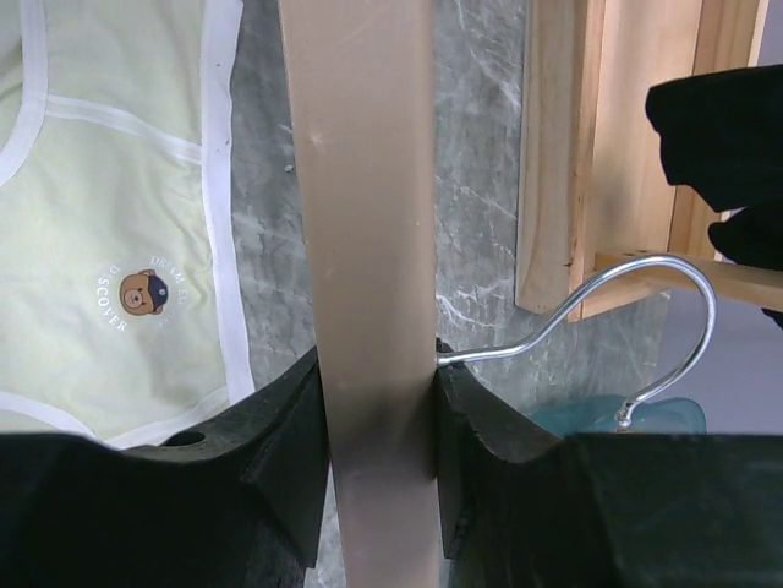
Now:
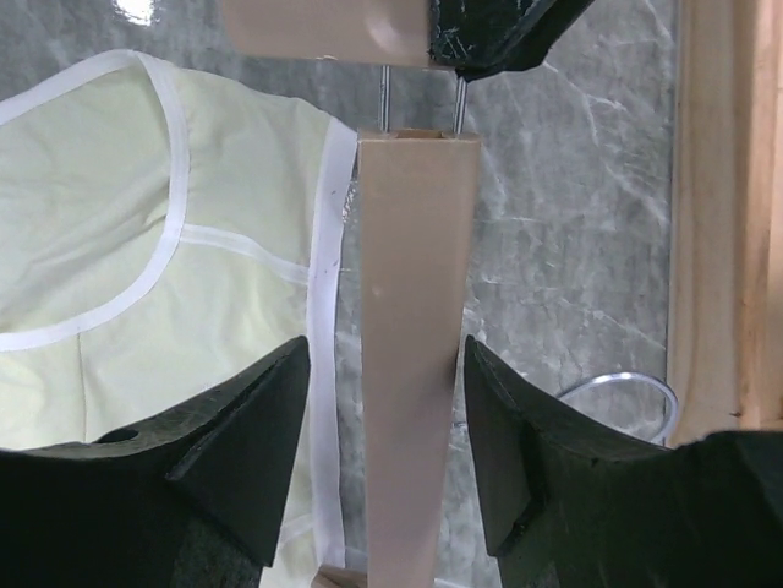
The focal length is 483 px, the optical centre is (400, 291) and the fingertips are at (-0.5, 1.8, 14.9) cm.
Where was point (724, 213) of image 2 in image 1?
[564, 98]
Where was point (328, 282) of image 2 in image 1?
[221, 161]
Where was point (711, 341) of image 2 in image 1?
[551, 208]
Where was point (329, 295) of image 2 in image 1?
[223, 176]
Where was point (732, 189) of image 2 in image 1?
[571, 76]
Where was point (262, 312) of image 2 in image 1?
[153, 194]
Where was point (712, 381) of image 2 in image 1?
[551, 241]
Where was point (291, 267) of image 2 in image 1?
[183, 145]
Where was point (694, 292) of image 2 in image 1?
[539, 167]
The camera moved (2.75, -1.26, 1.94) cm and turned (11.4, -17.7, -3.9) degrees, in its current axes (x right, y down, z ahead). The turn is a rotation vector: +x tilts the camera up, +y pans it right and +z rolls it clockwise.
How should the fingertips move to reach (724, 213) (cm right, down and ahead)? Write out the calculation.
Same point in image 1: (564, 98)
Lens distortion: small, but the point shifts too little to triangulate reliably
Estimated depth ≈ 26.5 cm
Right of the camera ≈ 18.0 cm
Down from the camera ≈ -4.3 cm
From the fingertips = (right, down, depth) - fingertips = (18.0, -4.3, 26.5) - (-0.5, 1.8, 14.9) = (18.5, -6.1, 11.6) cm
Between the fingers? no
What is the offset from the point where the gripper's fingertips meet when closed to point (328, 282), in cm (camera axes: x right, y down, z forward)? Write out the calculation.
Same point in image 1: (221, 161)
Lens distortion: small
Without the rotation = (221, 161) rotated by (-11.4, 17.7, 3.9) degrees = (386, 259)
Disparity in x = 386 - 328 = 58 px
Pixels from centre = 386 - 400 = -14 px
Depth = (focal length * move right - pixels from centre * move ahead) / disparity = (483 * 2.75 - (-14) * 1.94) / 58 = (1328.25 - (-27.16)) / 58 = 1355.41 / 58 = 23.4 cm
Right of the camera = (x - centre x) * depth / focal length = (328 - 400) * 23.4 / 483 = -3.5 cm
Down from the camera = (y - centre y) * depth / focal length = (282 - 291) * 23.4 / 483 = -0.4 cm
From the fingertips = (right, down, depth) - fingertips = (-3.5, -0.4, 23.4) - (-0.5, 1.8, 14.9) = (-3.0, -2.2, 8.5) cm
Between the fingers? no
